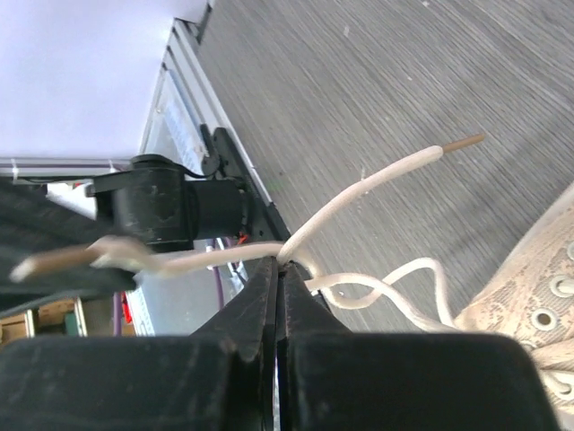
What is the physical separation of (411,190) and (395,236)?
0.035 m

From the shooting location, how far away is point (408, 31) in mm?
256

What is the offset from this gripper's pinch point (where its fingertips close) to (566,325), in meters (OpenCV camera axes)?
(0.113, 0.023, 0.002)

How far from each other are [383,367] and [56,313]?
3.711 meters

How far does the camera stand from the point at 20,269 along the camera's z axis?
95 millimetres

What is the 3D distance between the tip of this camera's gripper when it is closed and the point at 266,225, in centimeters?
24.0

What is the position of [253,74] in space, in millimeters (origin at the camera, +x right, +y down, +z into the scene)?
(-35, -147, 407)

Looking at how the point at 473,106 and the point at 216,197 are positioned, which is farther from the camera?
the point at 216,197

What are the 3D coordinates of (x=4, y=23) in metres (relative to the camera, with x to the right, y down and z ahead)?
(-0.340, -0.231, 0.465)

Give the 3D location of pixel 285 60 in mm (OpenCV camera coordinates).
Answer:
(-1, -144, 363)

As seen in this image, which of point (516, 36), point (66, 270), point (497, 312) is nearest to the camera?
point (66, 270)

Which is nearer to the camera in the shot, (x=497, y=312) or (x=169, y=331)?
(x=497, y=312)

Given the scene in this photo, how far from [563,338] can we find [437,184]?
11.9 cm

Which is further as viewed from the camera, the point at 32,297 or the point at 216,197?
the point at 216,197

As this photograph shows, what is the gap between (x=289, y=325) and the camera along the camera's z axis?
0.271ft

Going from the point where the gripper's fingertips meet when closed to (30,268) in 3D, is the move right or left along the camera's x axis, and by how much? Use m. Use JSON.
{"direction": "left", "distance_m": 0.057}

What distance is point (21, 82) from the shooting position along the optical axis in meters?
0.528

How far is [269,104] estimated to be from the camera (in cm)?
38.7

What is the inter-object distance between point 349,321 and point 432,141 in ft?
0.519

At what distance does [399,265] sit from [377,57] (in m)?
0.149

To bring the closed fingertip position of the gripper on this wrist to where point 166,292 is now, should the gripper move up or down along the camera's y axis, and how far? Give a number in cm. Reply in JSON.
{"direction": "down", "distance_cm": 11.1}

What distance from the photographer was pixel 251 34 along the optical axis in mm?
403

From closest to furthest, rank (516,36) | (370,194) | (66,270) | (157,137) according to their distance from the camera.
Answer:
1. (66,270)
2. (516,36)
3. (370,194)
4. (157,137)

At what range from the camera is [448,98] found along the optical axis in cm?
23.7

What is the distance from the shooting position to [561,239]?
0.498ft

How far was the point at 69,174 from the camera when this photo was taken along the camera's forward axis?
2.152 ft

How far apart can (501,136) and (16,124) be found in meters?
0.638
